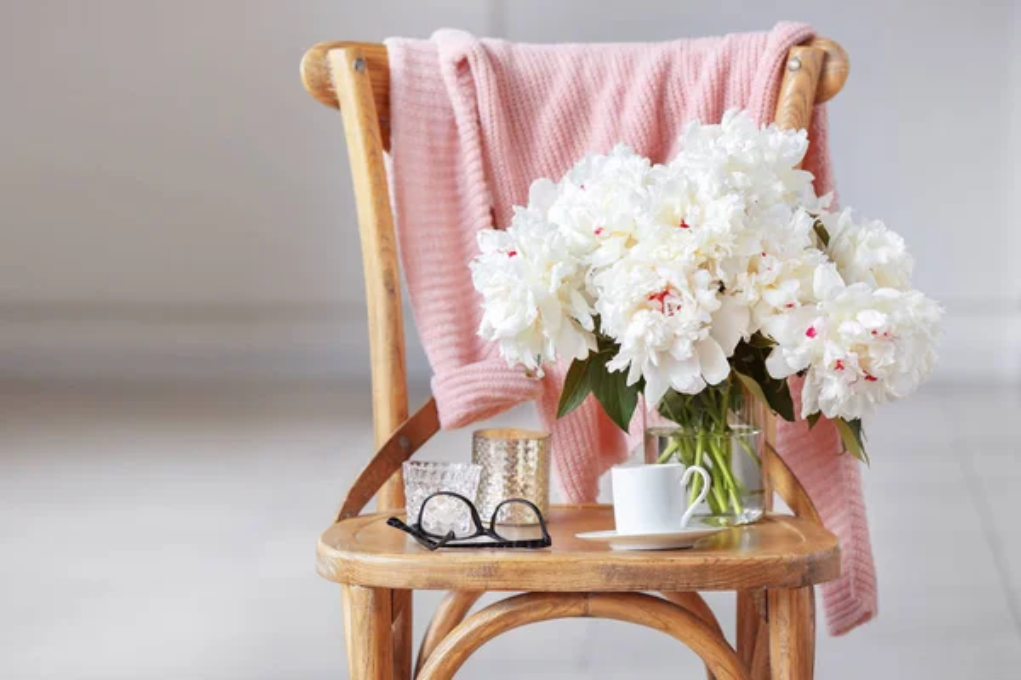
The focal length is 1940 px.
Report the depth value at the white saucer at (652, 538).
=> The white saucer at (652, 538) sits about 155.2 cm away.
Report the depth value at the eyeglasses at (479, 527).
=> The eyeglasses at (479, 527) sits about 159.0 cm away.
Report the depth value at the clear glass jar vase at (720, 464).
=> The clear glass jar vase at (720, 464) sits about 169.5 cm away.
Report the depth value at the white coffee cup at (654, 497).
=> The white coffee cup at (654, 497) sits about 159.0 cm away.
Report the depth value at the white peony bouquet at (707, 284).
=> The white peony bouquet at (707, 284) sits about 154.5 cm away.
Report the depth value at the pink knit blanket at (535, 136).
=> The pink knit blanket at (535, 136) sits about 202.2 cm away.
